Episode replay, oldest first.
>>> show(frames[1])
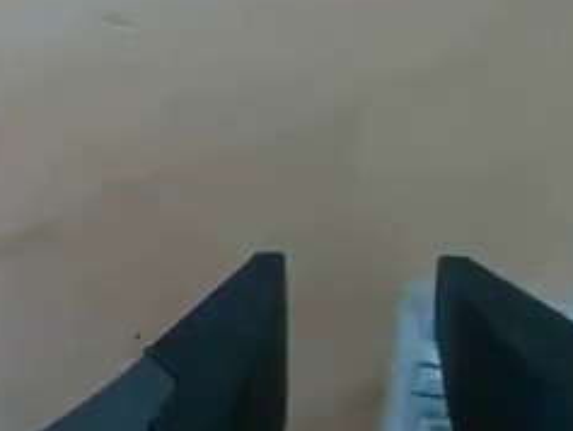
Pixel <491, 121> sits 0.131m from the camera.
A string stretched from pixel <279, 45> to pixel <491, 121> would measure 0.039m.
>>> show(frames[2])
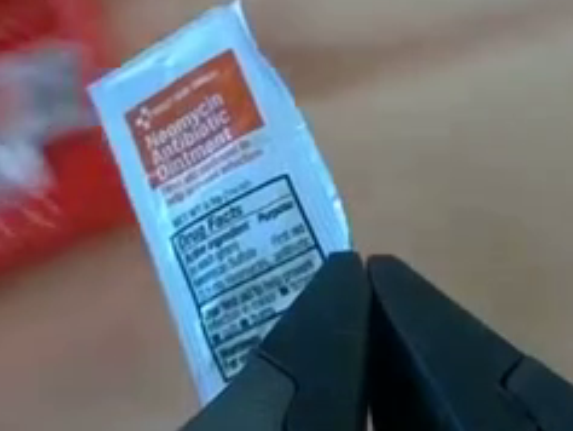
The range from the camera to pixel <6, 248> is 0.216m.
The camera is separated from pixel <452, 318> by 0.085m.
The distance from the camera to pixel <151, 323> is 0.215m.
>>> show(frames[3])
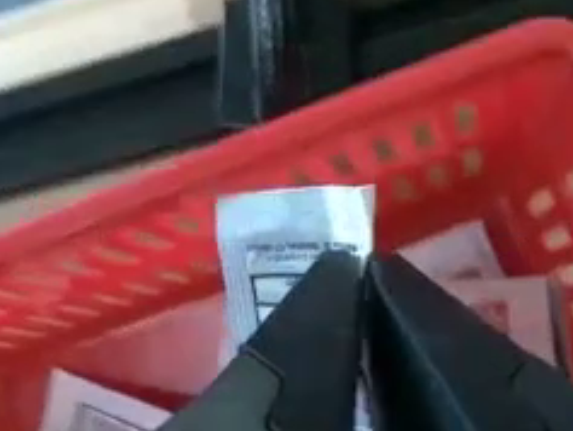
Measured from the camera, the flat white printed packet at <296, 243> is 0.105m away.
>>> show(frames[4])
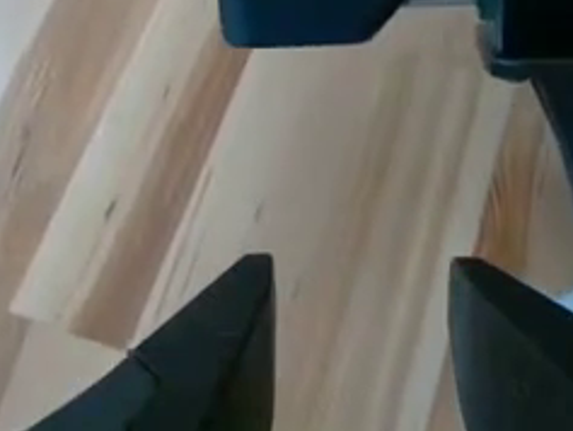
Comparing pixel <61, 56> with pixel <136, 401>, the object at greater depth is pixel <61, 56>.
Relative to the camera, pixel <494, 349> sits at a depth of 0.088m.
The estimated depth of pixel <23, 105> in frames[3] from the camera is 0.169m.
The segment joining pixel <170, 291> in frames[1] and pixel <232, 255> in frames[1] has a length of 0.012m.
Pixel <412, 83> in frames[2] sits 0.214m from the camera.
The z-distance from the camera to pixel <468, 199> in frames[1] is 0.129m.
